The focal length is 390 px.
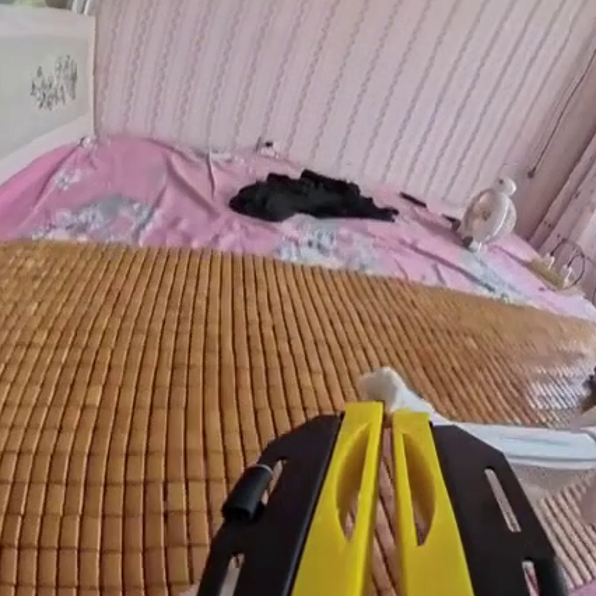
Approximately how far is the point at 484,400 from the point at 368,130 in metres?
1.83

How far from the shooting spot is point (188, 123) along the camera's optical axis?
2051 millimetres

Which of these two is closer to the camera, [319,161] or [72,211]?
[72,211]

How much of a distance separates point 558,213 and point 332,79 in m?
1.81

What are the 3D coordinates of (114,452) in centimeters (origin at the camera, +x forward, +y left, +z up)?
(51.5, 27.4, -20.1)

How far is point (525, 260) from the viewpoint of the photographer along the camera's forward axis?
1822 mm

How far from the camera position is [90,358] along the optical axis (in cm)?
66.5

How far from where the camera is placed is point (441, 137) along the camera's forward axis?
2238 millimetres

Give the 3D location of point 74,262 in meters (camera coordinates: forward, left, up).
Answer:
(0.925, 0.550, 0.112)

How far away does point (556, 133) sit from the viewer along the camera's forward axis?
88.24 inches

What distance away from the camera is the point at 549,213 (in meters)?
2.51

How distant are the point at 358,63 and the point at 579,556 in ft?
7.56

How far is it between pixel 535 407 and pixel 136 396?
0.87 m

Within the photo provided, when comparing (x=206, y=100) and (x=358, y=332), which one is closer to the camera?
(x=358, y=332)

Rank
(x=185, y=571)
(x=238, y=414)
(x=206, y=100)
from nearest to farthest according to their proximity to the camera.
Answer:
(x=185, y=571), (x=238, y=414), (x=206, y=100)

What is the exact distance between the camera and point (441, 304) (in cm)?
114.4

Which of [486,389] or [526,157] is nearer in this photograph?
[486,389]

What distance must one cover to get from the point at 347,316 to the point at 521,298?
87.5cm

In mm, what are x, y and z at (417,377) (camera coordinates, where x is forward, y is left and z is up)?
(813, -257, -167)

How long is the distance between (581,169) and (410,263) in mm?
1993

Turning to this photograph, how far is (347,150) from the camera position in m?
2.23

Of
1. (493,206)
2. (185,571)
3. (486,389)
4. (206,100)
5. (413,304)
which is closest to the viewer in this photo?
(185,571)

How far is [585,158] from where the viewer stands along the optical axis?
2252mm
